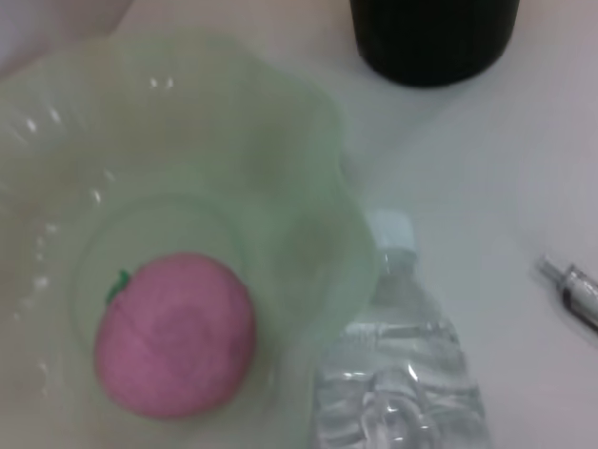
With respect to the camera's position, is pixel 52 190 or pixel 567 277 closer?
pixel 567 277

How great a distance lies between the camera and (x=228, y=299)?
225 mm

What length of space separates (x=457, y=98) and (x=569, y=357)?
0.129m

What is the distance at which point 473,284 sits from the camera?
25.2 cm

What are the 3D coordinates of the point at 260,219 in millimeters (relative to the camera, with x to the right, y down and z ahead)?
(-19, -2, 280)

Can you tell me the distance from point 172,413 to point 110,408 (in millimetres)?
60

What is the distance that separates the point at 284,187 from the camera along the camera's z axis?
0.890 feet

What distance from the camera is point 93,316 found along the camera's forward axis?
0.919 ft

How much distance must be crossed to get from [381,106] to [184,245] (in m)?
0.120

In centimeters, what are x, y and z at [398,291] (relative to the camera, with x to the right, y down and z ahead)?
(4.4, 2.9, 25.5)

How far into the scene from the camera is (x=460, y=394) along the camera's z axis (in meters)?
0.235

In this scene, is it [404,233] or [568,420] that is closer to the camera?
[568,420]

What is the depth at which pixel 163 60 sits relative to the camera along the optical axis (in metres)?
0.275

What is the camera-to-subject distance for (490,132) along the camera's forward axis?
0.275 m

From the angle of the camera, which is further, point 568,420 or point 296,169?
point 296,169

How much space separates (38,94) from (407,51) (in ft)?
0.568

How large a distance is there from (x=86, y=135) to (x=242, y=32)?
10.4 cm

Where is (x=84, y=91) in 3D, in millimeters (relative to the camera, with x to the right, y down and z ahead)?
(-103, -64, 280)

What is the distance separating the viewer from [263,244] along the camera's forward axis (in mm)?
276

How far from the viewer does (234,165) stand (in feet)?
0.941

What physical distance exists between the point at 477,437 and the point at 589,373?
5.1 cm
